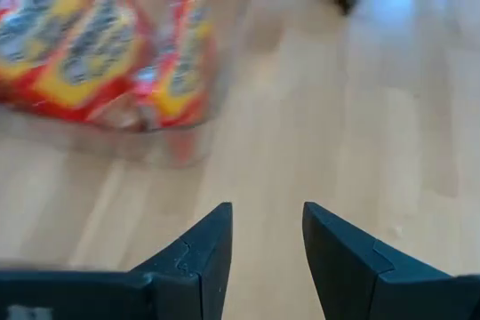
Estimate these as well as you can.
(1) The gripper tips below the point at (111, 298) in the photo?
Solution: No.
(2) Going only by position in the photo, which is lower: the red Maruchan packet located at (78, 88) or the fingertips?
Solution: The fingertips.
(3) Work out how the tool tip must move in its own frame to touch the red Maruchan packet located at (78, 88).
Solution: Left: 5.6 in, up: 1.3 in, forward: 5.6 in.
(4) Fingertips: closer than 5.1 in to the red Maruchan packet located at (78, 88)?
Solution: No.
